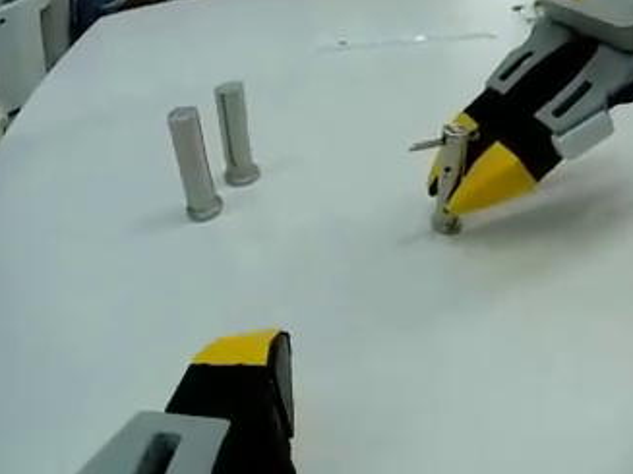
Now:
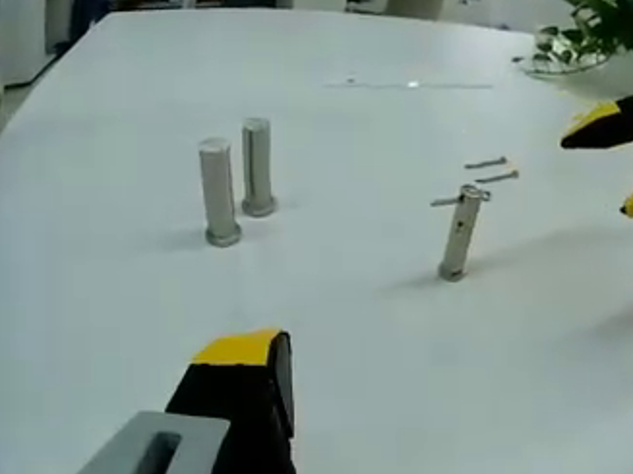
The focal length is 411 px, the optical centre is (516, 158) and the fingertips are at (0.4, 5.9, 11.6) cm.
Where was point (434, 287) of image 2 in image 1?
[429, 241]
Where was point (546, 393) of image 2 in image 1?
[553, 354]
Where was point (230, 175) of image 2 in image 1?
[203, 144]
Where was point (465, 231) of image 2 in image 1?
[453, 176]
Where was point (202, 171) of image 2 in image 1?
[174, 143]
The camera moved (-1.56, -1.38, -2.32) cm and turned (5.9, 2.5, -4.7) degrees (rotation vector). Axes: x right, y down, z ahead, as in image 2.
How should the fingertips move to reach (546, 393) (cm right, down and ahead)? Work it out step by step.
Same point in image 1: (553, 354)
Lens distortion: too large to triangulate
Depth ~ 18.9 cm
Right of the camera ~ 1.6 cm
Down from the camera ~ 12.3 cm
From the fingertips = (right, down, depth) - fingertips = (1.6, 12.3, 18.9) - (0.4, 5.9, 11.6) = (1.2, 6.4, 7.3) cm
Between the fingers? no
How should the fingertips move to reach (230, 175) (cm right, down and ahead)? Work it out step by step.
Same point in image 1: (203, 144)
Lens distortion: too large to triangulate
Depth ~ 19.8 cm
Right of the camera ~ -16.8 cm
Down from the camera ~ 1.0 cm
From the fingertips = (right, down, depth) - fingertips = (-16.8, 1.0, 19.8) - (0.4, 5.9, 11.6) = (-17.2, -4.9, 8.2) cm
Between the fingers? no
